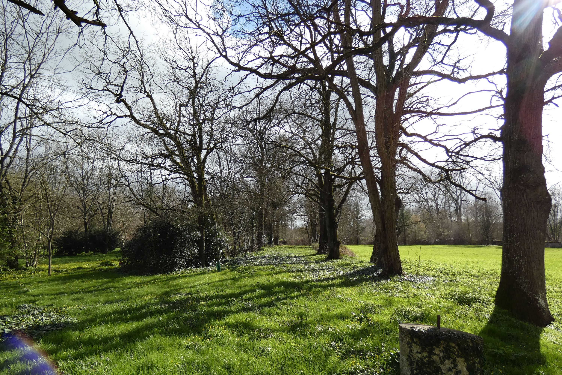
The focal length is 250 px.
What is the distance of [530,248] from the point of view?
5617 mm

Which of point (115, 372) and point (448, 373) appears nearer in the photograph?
point (448, 373)

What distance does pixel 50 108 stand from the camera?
548 centimetres

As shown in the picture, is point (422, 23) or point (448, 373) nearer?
point (448, 373)

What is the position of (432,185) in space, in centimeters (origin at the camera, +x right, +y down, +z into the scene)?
(746, -10, 1230)

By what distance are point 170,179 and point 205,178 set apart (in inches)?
80.7

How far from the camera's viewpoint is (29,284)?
39.4ft

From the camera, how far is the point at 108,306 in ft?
23.6

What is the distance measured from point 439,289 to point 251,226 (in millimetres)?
17958

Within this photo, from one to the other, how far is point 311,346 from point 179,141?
1272 centimetres

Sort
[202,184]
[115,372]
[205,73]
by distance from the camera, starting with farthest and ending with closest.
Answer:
[202,184]
[205,73]
[115,372]

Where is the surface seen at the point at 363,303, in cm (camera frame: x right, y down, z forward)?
(212, 297, 643)

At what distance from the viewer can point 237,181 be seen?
70.4ft

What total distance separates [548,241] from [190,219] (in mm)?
55320

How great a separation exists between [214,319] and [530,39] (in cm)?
981

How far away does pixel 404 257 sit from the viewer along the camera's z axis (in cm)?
2164

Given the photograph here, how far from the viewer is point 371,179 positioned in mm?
10656

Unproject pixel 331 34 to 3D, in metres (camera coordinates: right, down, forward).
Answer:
(1.18, -3.54, 5.81)

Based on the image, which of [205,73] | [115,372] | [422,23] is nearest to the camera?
[115,372]

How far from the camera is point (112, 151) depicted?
35.4ft

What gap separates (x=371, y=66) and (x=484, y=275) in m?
11.0

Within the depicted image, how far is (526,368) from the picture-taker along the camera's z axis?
11.4 feet

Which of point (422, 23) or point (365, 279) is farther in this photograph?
point (365, 279)
